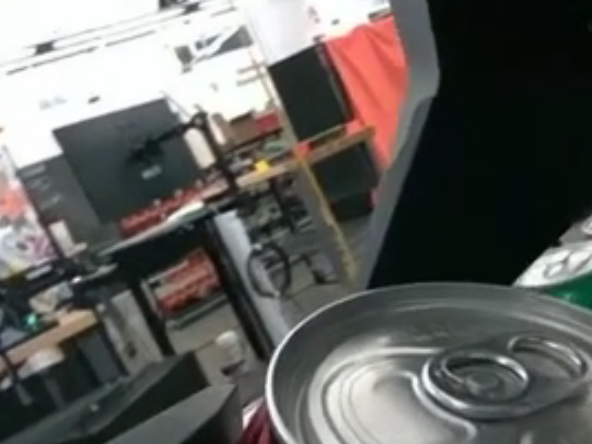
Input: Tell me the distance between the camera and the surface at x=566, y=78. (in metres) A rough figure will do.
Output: about 0.12 m
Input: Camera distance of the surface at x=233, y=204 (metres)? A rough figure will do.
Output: about 3.44 m
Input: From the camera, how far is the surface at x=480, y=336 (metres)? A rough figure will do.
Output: about 0.10 m
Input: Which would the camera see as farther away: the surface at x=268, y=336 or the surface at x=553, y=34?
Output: the surface at x=268, y=336
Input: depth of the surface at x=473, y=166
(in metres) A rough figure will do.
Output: about 0.12 m
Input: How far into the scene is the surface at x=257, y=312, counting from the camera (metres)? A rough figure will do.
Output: about 3.58 m
